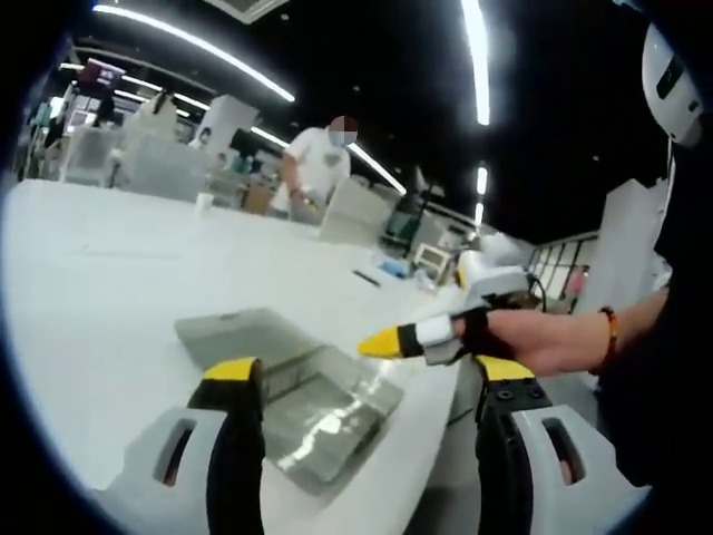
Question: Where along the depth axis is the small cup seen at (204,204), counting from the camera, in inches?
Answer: It's roughly 28.9 inches from the lens.

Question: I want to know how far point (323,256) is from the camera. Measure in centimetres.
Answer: It's about 93.0 centimetres away.

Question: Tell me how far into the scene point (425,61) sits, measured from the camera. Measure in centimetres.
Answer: Around 203.5 centimetres.

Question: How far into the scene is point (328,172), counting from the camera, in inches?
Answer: I'd estimate 64.0 inches.

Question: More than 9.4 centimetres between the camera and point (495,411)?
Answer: nope

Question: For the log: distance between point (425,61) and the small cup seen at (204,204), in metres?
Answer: About 2.841 metres apart.

